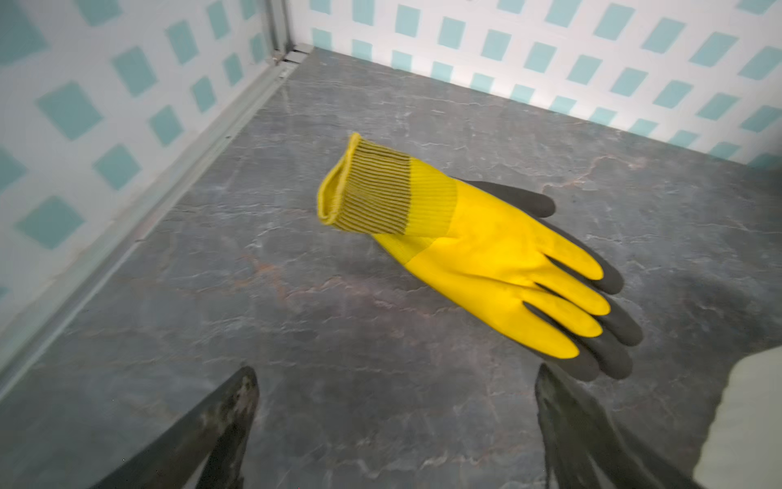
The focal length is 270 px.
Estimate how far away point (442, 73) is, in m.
0.384
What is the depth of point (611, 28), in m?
0.316
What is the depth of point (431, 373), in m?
0.163
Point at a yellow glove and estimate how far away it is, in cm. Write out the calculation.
Position in the image: (468, 243)
Endpoints: (335, 166), (632, 342)
Apparent size = sqrt((632 - 335)^2 + (342 - 166)^2) = 345 px
Physical size ≈ 22.8 cm
Distance from the camera = focal length * physical size / apparent size = 270 * 22.8 / 345 = 17.8 cm
